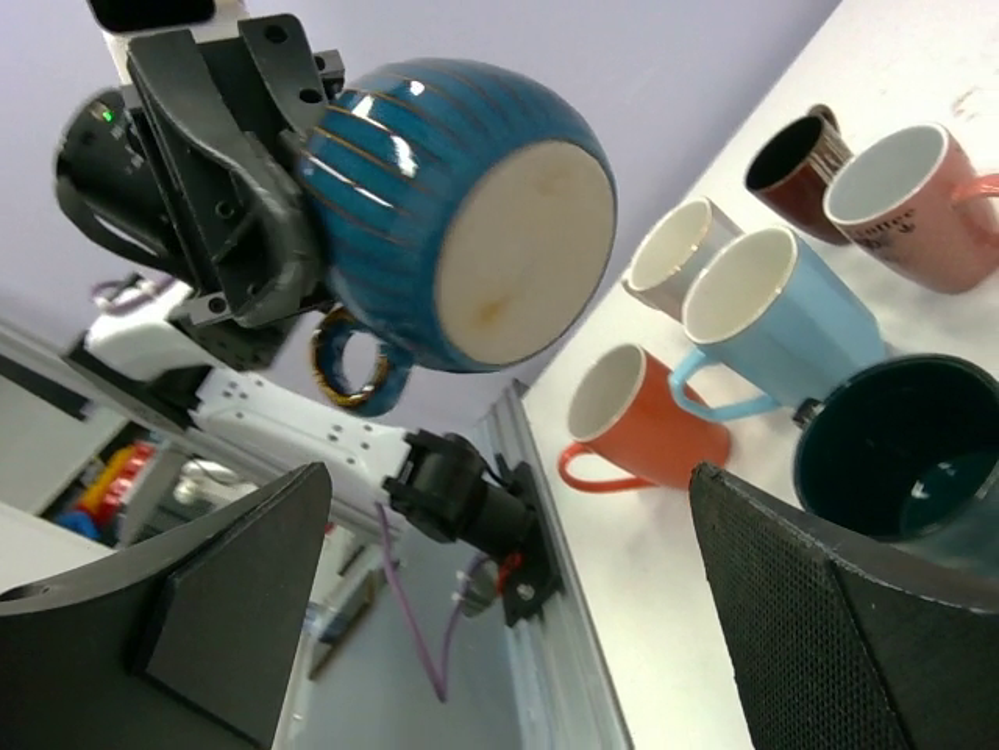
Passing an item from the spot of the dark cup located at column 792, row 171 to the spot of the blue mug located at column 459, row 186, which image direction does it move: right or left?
left

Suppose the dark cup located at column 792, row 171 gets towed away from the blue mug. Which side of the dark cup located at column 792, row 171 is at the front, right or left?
right

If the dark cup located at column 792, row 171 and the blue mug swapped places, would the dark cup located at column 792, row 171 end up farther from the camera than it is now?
no

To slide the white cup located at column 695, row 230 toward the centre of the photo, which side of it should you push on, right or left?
right

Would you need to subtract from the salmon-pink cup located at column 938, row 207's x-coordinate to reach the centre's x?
yes

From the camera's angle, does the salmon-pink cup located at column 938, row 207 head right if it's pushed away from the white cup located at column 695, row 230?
yes

